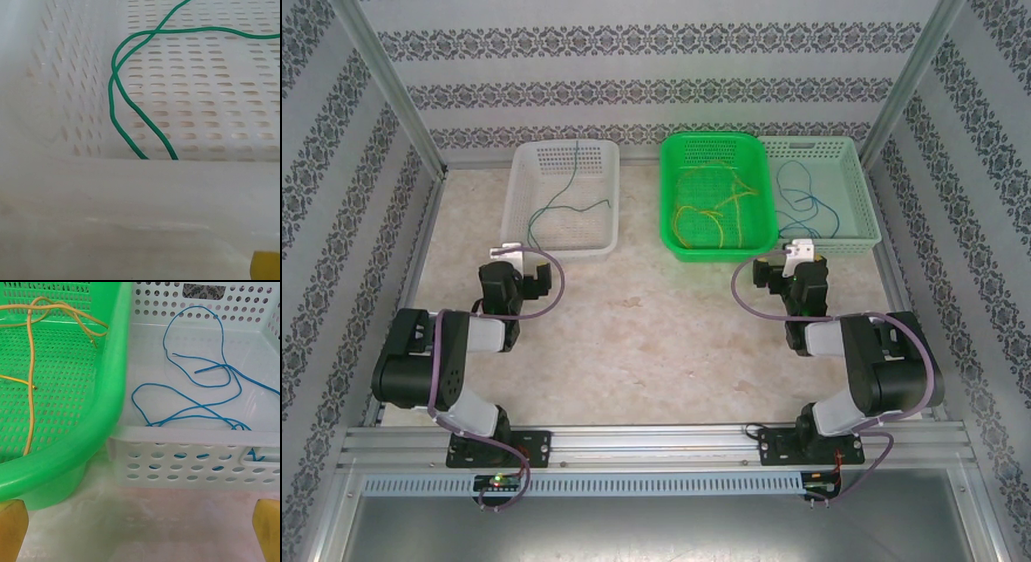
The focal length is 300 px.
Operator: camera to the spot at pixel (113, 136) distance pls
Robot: 190 millimetres.
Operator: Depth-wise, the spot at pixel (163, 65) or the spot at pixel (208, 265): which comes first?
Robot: The spot at pixel (208, 265) sits closer.
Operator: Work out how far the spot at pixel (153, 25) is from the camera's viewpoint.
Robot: Depth: 266 millimetres.
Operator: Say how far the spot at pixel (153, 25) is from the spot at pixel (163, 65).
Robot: approx 54 millimetres
